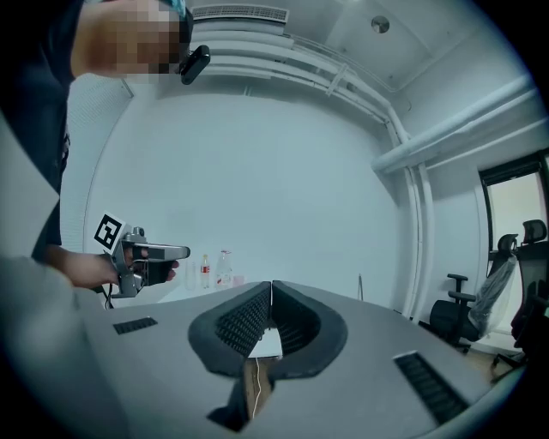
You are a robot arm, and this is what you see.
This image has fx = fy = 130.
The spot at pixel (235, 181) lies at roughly 101 centimetres from the camera.
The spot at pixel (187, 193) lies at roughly 91 centimetres from the camera.
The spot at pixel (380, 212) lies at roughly 133 centimetres from the camera.
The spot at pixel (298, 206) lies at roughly 110 centimetres from the camera.
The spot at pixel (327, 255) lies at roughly 110 centimetres from the camera.
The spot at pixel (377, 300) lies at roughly 117 centimetres from the camera.
